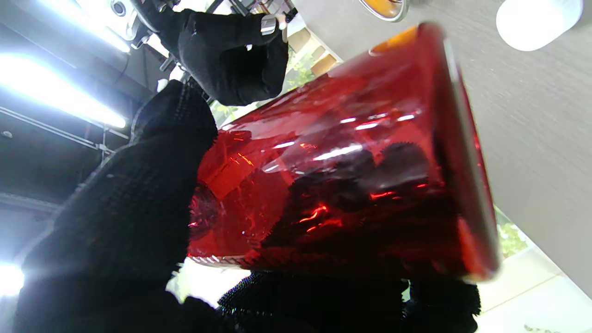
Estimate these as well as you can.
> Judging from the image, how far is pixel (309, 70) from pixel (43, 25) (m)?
3.226 m
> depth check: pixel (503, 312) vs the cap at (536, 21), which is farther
Pixel (503, 312)
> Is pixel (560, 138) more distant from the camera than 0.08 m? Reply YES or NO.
YES
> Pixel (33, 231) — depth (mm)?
1999 mm
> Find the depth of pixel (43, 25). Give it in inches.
97.5 in
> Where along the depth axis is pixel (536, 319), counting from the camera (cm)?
34.2 cm
